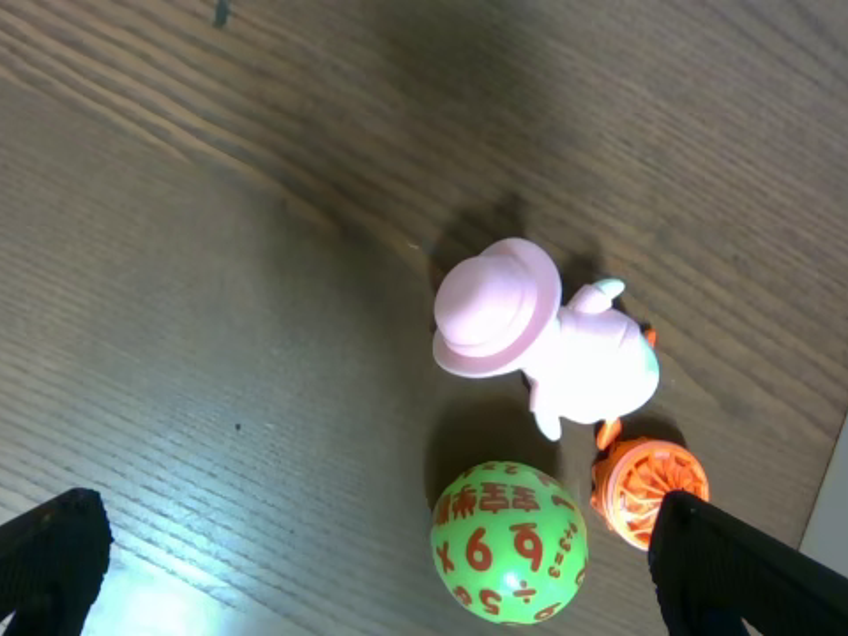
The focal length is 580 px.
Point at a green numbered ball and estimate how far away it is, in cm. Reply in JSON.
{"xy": [509, 523], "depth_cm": 22.2}
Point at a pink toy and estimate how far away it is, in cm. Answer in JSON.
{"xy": [580, 347], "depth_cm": 25.0}
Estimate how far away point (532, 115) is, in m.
0.293
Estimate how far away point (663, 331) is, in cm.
30.0
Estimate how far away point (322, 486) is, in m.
0.272
